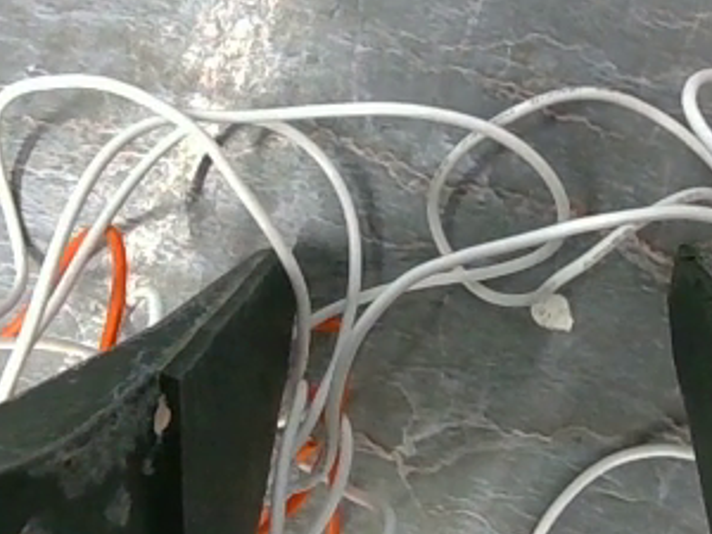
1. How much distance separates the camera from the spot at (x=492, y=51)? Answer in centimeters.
Close to 14.7 centimeters.
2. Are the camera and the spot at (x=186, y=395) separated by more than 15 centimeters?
No
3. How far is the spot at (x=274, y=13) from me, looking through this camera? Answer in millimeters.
It's 152 millimeters away.
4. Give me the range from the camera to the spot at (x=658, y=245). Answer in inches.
Its depth is about 5.8 inches.
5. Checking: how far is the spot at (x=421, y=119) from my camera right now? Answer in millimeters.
It's roughly 151 millimeters from the lens.
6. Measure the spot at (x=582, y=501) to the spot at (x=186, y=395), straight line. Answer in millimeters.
Roughly 82 millimeters.
